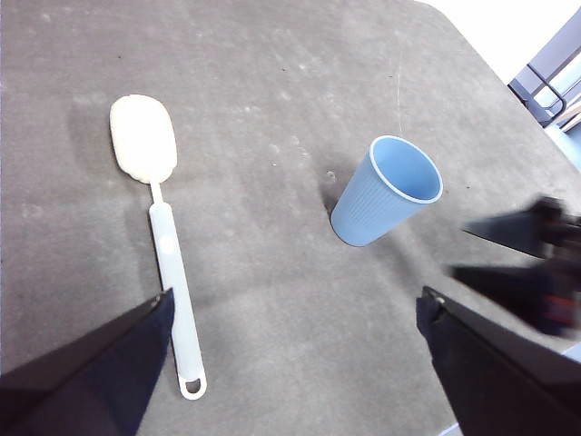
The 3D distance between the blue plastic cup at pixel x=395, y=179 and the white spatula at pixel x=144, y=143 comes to 254 mm.
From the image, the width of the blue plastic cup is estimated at 69 mm.
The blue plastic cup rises 107 mm from the table.
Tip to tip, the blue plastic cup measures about 121 mm.
